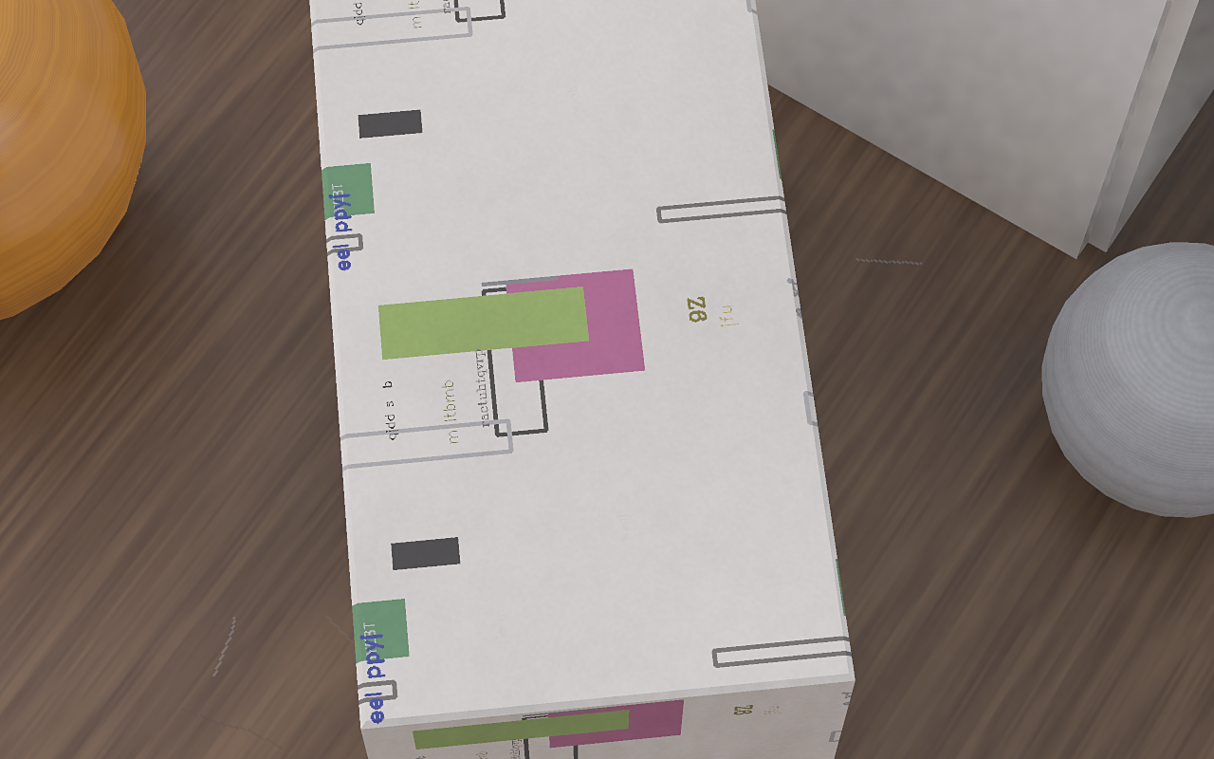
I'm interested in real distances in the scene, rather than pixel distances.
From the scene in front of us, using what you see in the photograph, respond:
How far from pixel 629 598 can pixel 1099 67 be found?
0.376 feet

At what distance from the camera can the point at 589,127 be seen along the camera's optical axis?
39.7cm

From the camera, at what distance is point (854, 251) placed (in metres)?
0.468

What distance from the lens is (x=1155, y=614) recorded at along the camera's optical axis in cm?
44.2

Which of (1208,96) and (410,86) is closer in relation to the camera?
(410,86)

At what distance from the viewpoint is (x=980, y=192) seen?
0.468 metres

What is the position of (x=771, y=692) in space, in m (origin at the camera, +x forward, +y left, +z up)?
(0.365, -0.021, -0.041)

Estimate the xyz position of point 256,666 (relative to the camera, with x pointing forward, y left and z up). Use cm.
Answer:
(43.7, 5.5, -4.5)

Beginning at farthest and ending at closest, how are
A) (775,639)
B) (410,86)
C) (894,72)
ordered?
(894,72), (410,86), (775,639)

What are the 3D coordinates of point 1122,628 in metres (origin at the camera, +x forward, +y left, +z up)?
(0.441, -0.081, -0.039)

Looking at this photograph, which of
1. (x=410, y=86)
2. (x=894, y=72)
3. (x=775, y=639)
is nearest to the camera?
(x=775, y=639)

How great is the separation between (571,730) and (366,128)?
0.091 metres

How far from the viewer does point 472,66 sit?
0.401 m

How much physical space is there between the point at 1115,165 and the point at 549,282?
0.108 metres

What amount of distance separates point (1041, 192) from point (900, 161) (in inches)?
1.14

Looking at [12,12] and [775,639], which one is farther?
[12,12]

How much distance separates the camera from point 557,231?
39.0 centimetres

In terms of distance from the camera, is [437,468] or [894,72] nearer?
[437,468]

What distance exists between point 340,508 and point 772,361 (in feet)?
0.315

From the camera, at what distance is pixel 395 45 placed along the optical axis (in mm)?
402

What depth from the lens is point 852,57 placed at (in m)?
0.457

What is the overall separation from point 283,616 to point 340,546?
1.5cm

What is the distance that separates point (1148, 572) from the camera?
44.5 centimetres
